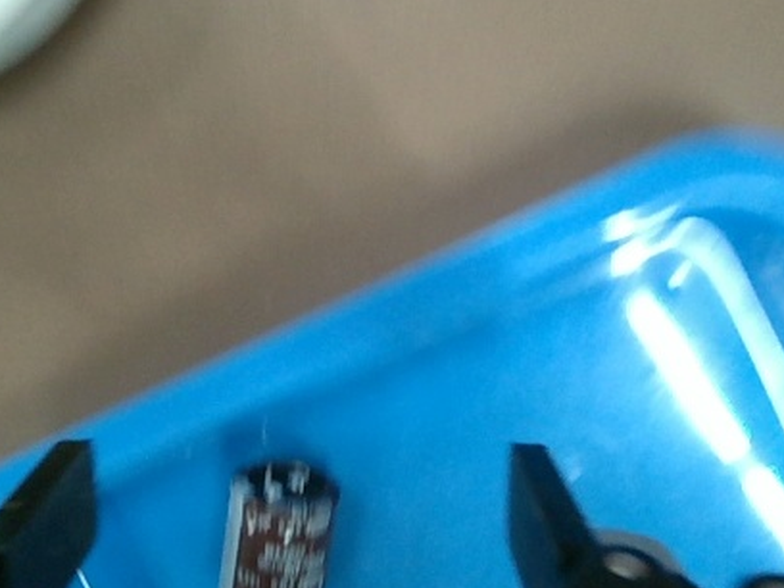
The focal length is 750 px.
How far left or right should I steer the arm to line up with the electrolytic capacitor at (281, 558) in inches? 0.3 inches left to line up with the electrolytic capacitor at (281, 558).
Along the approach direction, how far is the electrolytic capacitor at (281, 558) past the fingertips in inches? The electrolytic capacitor at (281, 558) is 1.2 inches ahead.
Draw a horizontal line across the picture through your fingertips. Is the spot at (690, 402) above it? Yes.
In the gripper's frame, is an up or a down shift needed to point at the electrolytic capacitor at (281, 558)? For pointing at the electrolytic capacitor at (281, 558), the required vertical shift in the tool frame is down.
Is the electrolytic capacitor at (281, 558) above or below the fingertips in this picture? In the picture, the electrolytic capacitor at (281, 558) is below the fingertips.
